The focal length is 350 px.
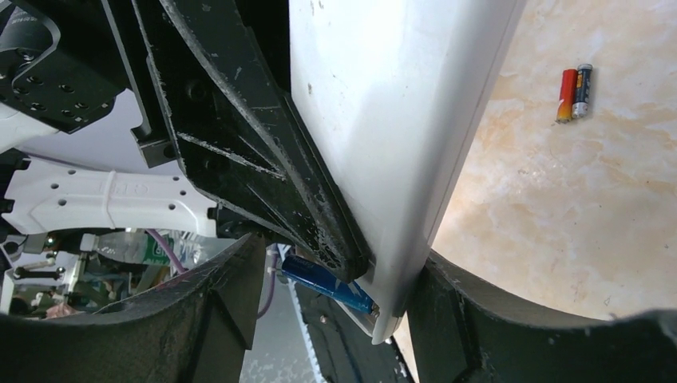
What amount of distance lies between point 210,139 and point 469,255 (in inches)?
10.49

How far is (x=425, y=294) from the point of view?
107 millimetres

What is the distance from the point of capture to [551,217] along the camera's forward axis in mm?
270

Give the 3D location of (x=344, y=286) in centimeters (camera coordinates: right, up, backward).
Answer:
(0.2, -3.6, -13.5)

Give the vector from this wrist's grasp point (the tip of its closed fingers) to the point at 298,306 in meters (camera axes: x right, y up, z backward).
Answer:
(-0.051, -0.136, -0.328)

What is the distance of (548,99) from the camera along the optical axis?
0.959 feet

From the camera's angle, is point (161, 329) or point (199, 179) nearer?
point (161, 329)

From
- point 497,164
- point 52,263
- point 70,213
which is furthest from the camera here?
point 52,263

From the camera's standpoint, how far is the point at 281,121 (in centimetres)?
9.7

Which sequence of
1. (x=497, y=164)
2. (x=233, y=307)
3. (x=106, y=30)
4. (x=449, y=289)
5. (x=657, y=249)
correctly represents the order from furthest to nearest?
(x=497, y=164) > (x=657, y=249) > (x=106, y=30) > (x=233, y=307) > (x=449, y=289)

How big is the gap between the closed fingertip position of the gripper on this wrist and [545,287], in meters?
0.204

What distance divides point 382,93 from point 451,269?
59 mm

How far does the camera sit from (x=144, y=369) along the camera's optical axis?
5.9cm

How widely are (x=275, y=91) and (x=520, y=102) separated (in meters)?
0.285

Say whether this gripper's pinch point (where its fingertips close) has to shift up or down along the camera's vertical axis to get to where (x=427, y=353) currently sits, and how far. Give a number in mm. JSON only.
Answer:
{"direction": "down", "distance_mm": 29}

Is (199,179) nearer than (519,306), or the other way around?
(519,306)

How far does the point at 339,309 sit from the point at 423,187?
37.1 cm

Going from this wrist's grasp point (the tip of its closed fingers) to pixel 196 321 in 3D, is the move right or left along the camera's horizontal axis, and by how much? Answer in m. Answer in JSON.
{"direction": "left", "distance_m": 0.029}

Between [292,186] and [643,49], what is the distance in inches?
11.64

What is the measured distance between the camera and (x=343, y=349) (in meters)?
0.395

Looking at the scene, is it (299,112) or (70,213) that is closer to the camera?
(299,112)

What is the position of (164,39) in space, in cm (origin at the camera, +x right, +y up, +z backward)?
(-5.3, 4.6, -10.3)

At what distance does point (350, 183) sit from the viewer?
0.309 ft

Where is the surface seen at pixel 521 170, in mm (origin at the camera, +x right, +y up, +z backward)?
(158, 20, -296)

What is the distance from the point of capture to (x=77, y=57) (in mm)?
174

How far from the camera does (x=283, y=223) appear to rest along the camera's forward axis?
0.118 meters

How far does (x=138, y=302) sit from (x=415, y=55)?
3.07 inches
